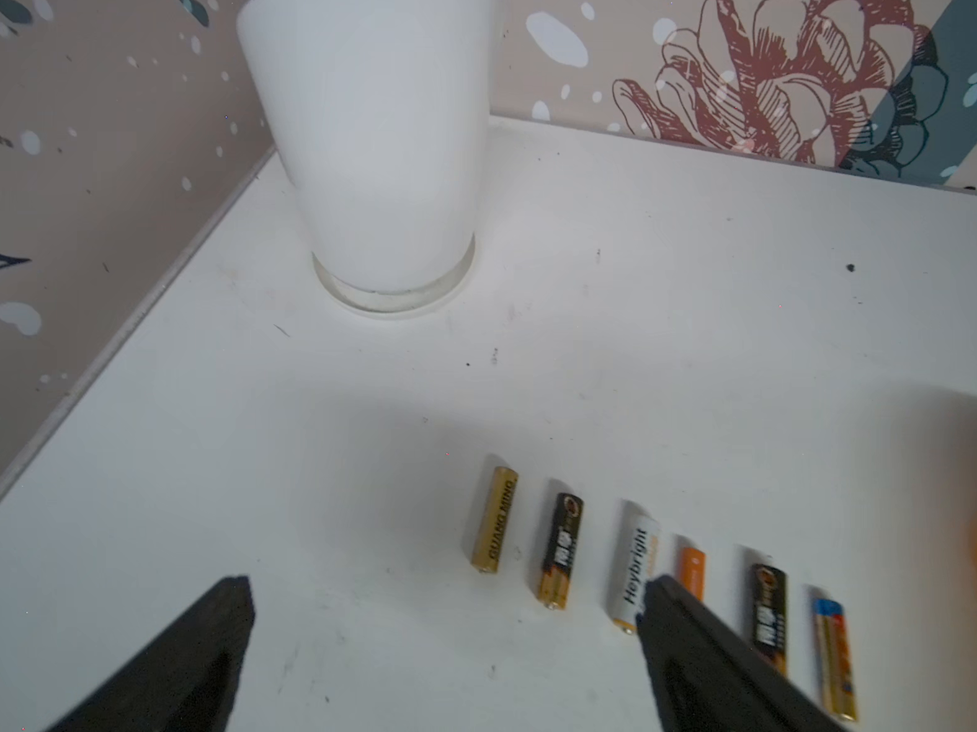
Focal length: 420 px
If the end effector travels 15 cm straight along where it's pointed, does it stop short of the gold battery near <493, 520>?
Nope

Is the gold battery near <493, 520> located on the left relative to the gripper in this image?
Nope

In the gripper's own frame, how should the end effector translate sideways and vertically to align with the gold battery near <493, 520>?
2.2 cm right; 7.5 cm down

